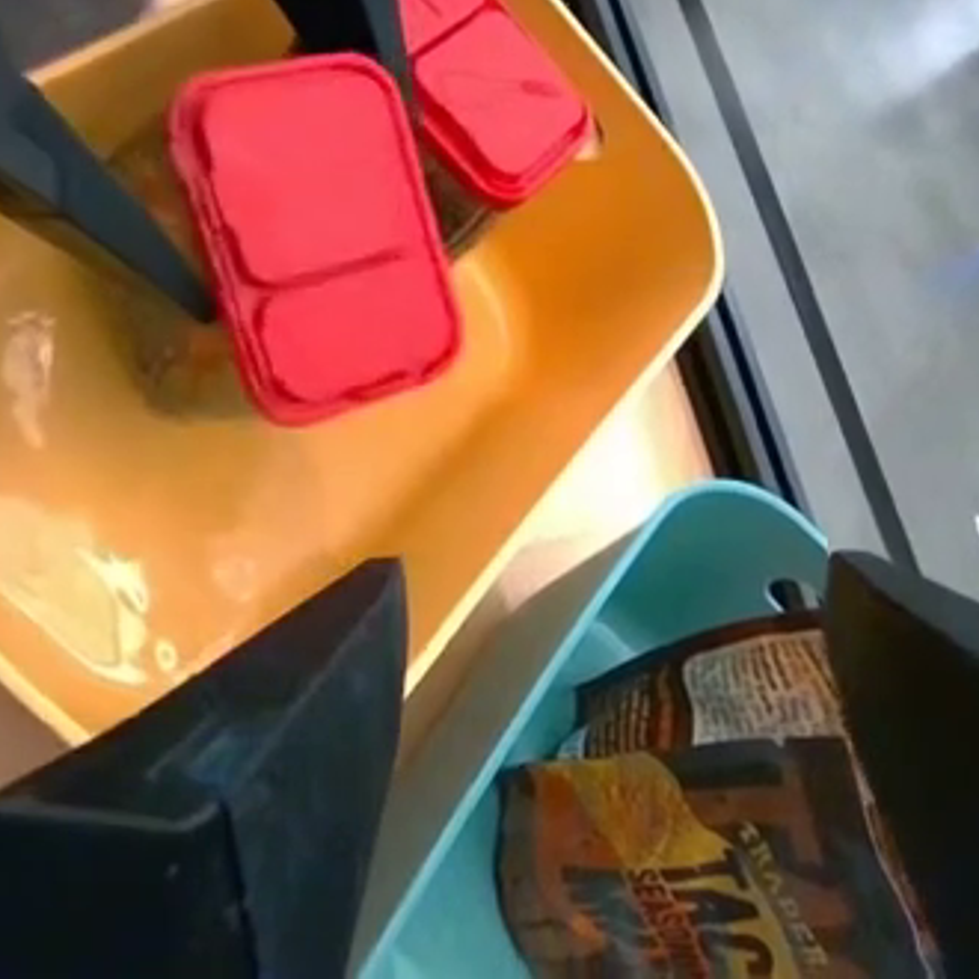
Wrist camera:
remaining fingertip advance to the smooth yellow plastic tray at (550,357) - 197 mm
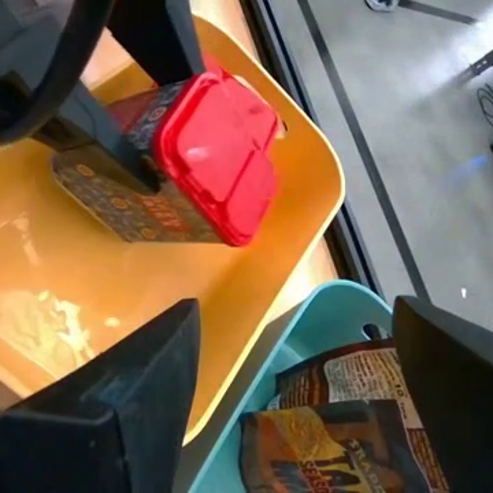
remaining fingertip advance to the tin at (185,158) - 69 mm
